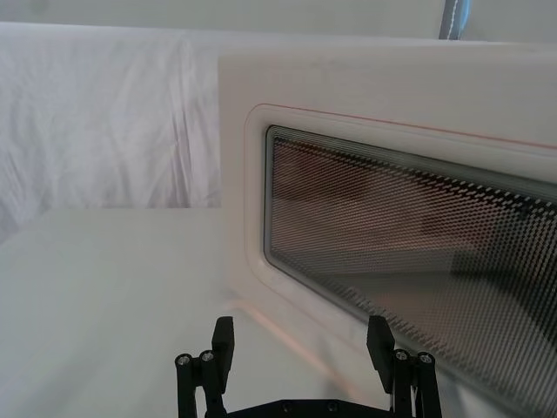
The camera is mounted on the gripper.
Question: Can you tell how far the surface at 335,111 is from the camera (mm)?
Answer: 216 mm

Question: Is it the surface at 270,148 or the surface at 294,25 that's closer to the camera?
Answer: the surface at 270,148

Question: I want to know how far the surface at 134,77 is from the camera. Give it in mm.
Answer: 607 mm

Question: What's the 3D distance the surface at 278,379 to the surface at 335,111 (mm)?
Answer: 223 mm

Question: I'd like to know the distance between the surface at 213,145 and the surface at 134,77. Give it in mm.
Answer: 180 mm

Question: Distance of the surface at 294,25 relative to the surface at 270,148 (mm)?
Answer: 694 mm

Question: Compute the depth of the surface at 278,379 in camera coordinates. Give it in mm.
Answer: 293 mm

